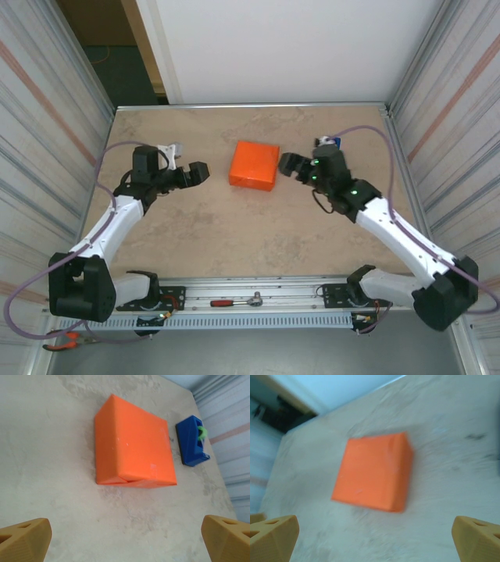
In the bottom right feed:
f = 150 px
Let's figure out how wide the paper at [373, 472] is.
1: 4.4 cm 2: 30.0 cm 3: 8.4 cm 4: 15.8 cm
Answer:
4
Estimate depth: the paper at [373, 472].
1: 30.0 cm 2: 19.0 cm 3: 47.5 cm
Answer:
1
